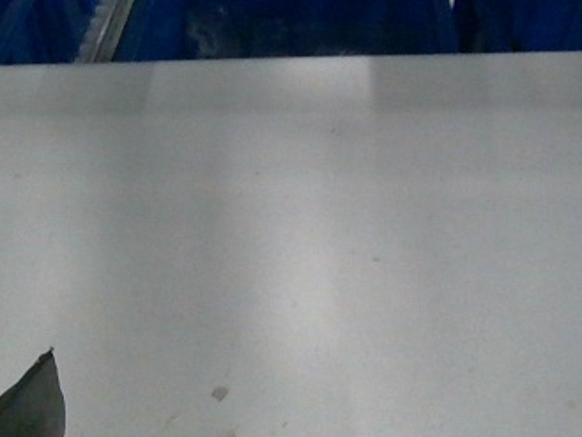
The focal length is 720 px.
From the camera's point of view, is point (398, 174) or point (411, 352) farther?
point (398, 174)

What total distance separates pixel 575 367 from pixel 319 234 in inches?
4.24

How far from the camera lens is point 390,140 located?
0.32 metres

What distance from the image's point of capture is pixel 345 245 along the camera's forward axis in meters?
0.29

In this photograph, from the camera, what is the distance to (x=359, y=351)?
25.9 cm

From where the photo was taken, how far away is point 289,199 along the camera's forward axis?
0.30 m

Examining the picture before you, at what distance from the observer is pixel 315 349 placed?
261 millimetres

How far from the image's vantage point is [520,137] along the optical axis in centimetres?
31.4

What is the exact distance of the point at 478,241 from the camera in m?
0.28

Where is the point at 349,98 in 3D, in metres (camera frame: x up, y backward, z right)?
(0.056, -0.333, 0.027)

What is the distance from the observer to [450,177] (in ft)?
0.99

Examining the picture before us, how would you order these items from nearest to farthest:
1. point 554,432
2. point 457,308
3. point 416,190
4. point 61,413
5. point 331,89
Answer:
point 61,413 < point 554,432 < point 457,308 < point 416,190 < point 331,89

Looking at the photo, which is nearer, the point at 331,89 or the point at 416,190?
the point at 416,190

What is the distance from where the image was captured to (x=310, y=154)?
1.032ft

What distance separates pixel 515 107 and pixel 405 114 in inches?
1.94

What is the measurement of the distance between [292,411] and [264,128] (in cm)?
13.4

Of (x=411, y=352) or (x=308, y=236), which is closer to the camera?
(x=411, y=352)

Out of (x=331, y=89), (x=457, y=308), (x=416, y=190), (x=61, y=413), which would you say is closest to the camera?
(x=61, y=413)

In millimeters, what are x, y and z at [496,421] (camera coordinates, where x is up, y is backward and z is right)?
(-70, -241, 70)

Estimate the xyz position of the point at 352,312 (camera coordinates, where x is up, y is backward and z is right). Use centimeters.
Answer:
(-3.5, -26.9, 2.3)

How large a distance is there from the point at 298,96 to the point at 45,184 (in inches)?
4.77

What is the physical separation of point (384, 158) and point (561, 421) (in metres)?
0.13

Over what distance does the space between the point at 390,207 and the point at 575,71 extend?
0.390 ft
